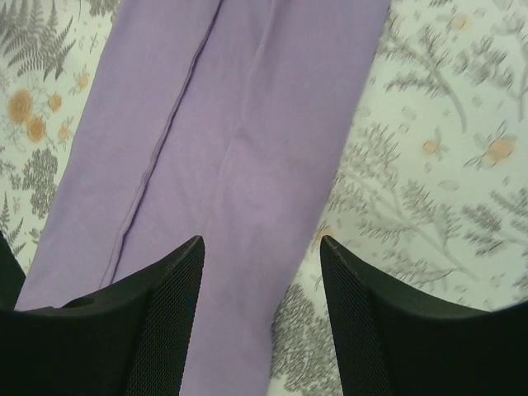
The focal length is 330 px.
> Report the distance the lavender t-shirt at pixel (248, 124) lies ahead of the fingertips along the gripper's heading.
14 centimeters
> Side of the lavender t-shirt at pixel (248, 124) with respect to the end effector: left or right?
left
